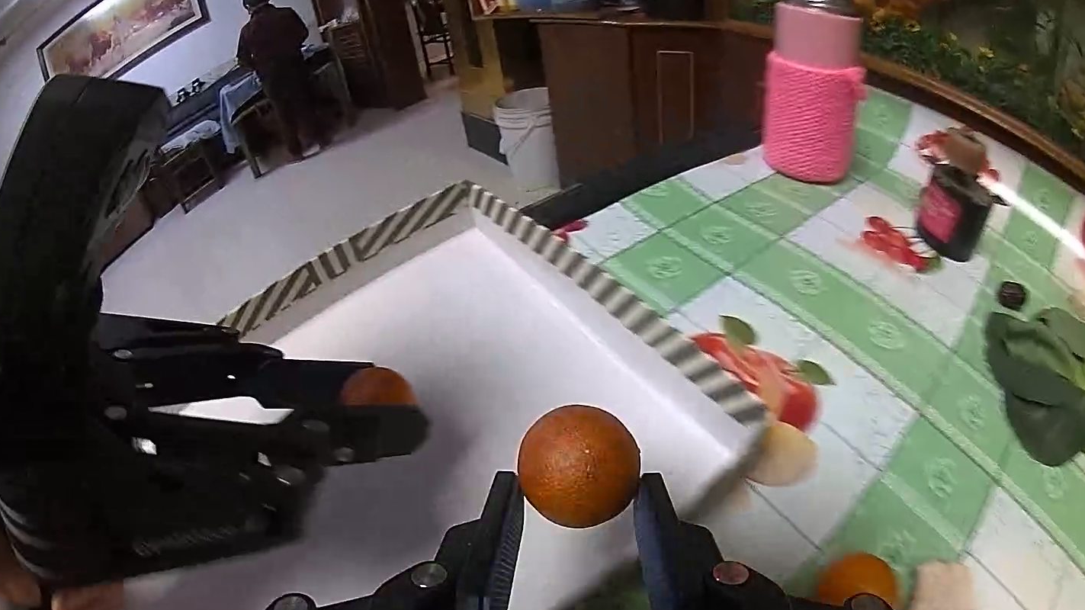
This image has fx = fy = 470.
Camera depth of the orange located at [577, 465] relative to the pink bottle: closer.
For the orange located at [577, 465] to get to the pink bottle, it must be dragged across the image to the right.
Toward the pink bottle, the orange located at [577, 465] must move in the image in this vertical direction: up.
